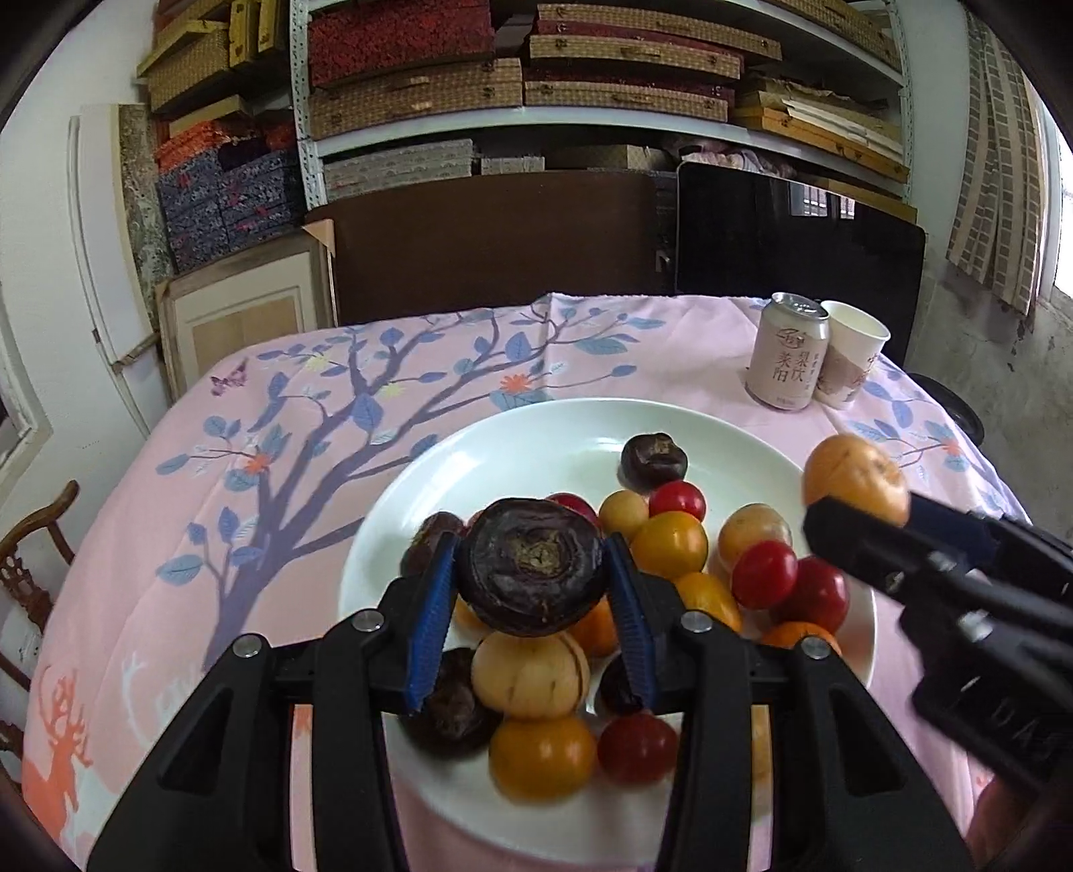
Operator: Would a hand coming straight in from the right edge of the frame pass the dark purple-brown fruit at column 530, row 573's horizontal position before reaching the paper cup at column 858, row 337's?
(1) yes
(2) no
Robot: 2
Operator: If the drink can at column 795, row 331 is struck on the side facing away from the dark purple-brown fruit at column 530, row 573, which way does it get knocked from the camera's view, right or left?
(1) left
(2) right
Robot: 1
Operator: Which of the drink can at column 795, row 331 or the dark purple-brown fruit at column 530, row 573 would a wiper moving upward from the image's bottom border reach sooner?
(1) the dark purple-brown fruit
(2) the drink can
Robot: 1
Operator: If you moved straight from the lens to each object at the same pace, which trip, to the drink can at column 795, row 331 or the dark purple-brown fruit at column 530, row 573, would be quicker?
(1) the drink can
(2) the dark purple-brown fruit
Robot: 2
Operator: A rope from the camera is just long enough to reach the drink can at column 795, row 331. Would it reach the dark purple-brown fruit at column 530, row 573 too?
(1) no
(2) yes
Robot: 2
